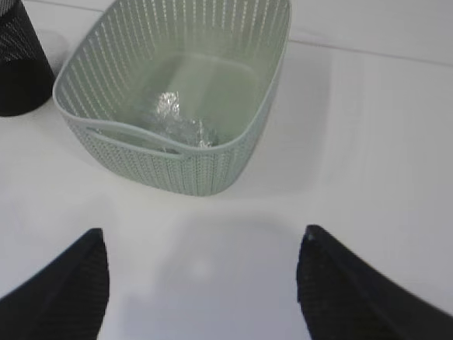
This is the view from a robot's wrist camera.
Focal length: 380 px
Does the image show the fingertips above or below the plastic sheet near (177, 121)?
below
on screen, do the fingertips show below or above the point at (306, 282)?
above
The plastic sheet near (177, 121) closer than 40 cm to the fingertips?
yes
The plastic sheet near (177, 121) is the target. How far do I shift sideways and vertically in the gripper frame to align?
1.7 cm left / 3.1 cm down
